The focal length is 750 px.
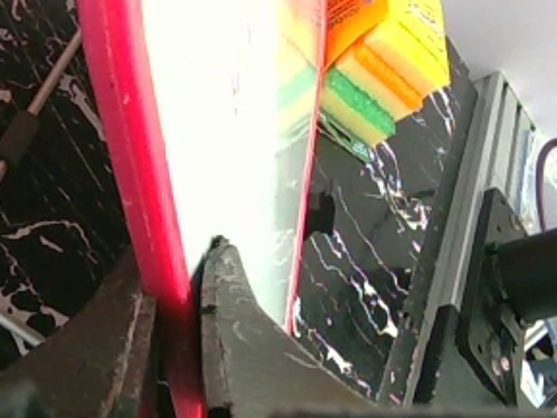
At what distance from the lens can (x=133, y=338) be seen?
0.10 metres

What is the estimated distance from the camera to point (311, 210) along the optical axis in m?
0.42

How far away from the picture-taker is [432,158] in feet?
2.03

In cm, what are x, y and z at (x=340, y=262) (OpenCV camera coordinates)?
(3.5, 3.1, 45.3)

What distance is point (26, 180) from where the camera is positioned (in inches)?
11.39

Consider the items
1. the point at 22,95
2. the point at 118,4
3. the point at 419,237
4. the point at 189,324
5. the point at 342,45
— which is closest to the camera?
the point at 118,4

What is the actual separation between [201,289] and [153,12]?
5.2 centimetres

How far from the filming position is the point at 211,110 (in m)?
0.13

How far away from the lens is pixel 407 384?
1.547ft

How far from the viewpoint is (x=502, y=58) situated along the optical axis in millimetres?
831

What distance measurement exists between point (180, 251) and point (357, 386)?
332 mm

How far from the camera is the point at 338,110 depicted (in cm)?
48.9

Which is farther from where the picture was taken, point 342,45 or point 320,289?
point 342,45

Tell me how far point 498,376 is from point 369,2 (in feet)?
0.89

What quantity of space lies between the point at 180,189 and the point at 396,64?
384 millimetres

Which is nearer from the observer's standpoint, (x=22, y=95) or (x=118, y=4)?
(x=118, y=4)

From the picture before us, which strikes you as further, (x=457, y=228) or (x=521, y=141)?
(x=521, y=141)

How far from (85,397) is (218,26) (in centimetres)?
7.2

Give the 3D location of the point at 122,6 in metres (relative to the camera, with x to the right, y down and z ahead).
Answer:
(-0.017, -0.022, 0.080)

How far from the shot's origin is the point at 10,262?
0.27m

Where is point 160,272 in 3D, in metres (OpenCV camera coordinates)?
(-0.017, 0.009, 0.108)

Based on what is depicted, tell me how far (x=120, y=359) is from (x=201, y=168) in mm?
40

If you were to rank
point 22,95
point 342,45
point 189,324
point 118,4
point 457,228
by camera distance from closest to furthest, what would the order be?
point 118,4
point 189,324
point 22,95
point 342,45
point 457,228
